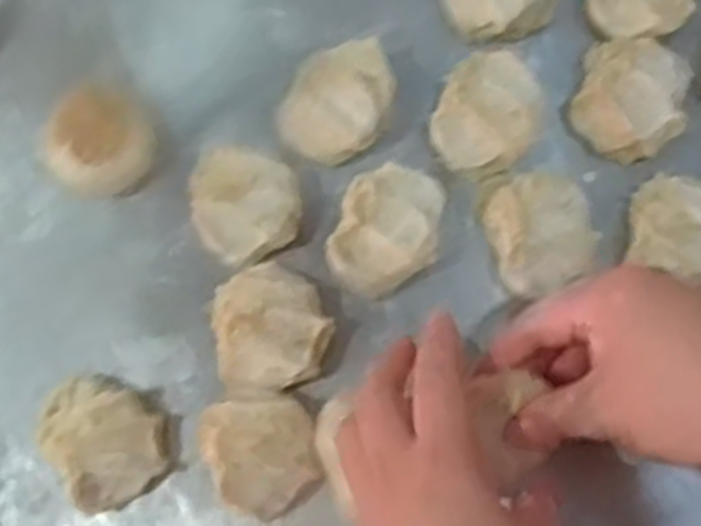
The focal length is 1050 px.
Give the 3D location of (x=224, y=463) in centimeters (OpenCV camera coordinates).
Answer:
(-5.6, 9.0, 46.9)

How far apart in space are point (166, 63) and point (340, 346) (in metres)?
0.17

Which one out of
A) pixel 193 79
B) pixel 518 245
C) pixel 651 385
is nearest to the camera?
pixel 651 385

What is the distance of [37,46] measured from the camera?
56.2cm

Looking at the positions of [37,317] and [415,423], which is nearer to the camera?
[415,423]

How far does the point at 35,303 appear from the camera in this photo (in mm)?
530

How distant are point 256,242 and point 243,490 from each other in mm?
116

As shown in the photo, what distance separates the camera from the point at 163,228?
1.749 feet

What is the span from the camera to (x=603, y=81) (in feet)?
1.68

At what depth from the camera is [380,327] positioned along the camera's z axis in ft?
1.69

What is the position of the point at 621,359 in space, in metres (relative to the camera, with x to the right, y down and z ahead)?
(0.102, 0.036, 0.392)

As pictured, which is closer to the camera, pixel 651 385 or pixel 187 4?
pixel 651 385

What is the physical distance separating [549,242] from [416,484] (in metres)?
0.16

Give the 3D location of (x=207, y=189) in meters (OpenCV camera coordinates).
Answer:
(-0.068, -0.035, 0.507)

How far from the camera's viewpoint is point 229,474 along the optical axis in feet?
1.54

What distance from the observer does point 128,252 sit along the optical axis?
20.95 inches

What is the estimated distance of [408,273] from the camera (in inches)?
19.56

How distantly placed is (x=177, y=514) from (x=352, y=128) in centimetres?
20.2

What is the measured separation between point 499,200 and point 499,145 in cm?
2.8

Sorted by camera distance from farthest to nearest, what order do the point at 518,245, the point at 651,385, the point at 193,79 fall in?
the point at 193,79
the point at 518,245
the point at 651,385

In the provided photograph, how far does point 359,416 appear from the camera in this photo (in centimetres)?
41.6

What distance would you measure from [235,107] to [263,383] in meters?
0.14

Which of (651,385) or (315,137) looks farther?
(315,137)
